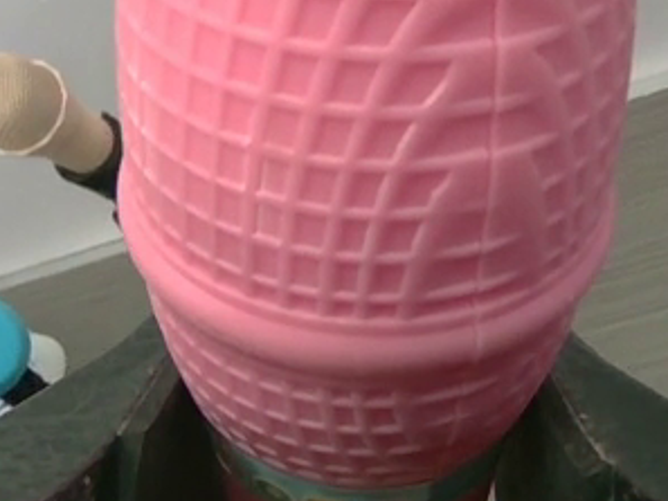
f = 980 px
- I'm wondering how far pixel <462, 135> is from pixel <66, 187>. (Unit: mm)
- 853 mm
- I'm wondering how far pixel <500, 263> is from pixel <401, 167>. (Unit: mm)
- 13 mm
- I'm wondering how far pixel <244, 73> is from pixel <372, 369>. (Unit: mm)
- 28 mm
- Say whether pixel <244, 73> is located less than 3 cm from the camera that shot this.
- nope
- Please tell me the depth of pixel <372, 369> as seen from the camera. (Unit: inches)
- 3.2 in
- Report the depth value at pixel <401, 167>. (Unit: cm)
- 6.8 cm
